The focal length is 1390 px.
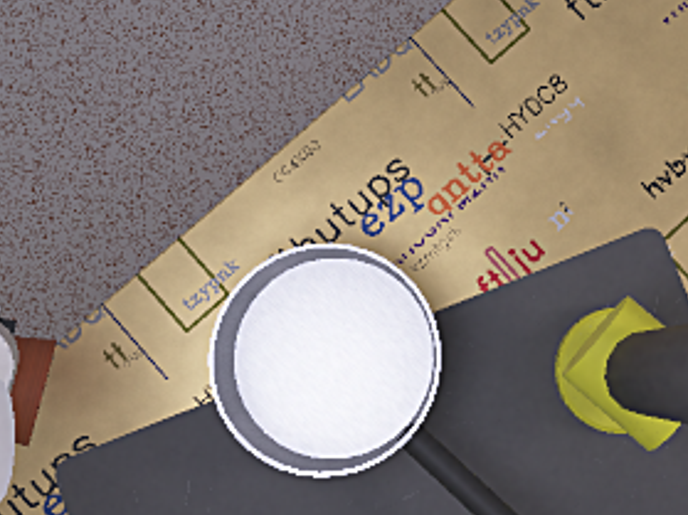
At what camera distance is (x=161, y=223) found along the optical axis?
2053mm

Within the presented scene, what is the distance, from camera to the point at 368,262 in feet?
3.68

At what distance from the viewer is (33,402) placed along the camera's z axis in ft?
3.26

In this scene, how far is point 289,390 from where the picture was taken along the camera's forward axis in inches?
44.77

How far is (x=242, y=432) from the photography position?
3.486 ft

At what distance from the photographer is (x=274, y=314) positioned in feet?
3.75

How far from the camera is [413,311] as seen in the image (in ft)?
3.72

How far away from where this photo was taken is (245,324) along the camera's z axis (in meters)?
1.14
